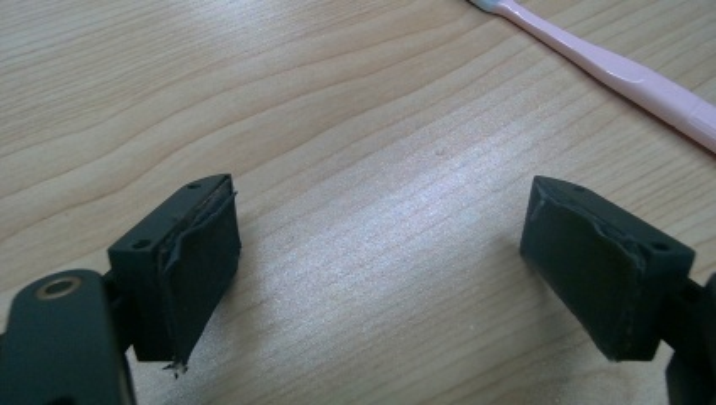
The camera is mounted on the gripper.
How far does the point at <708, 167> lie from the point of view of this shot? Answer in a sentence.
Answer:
Seen from the camera, the point at <708, 167> lies at a depth of 11.8 cm.
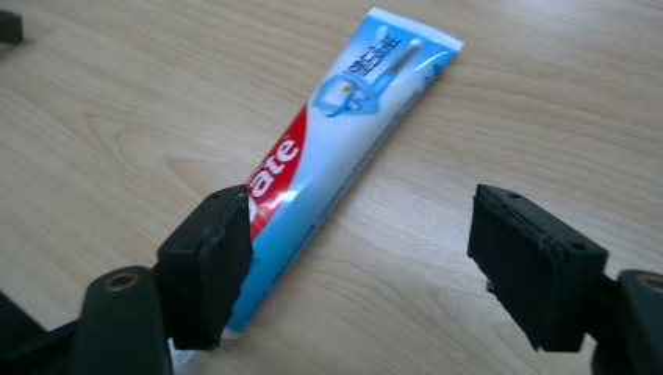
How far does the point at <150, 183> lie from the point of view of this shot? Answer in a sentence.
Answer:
Seen from the camera, the point at <150, 183> lies at a depth of 19.0 cm.
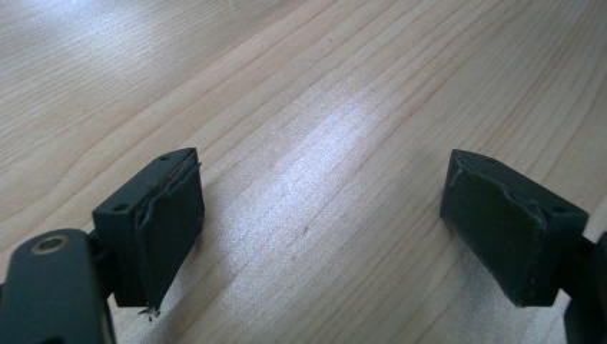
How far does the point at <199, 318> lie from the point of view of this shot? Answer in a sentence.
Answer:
Seen from the camera, the point at <199, 318> lies at a depth of 9.0 cm.
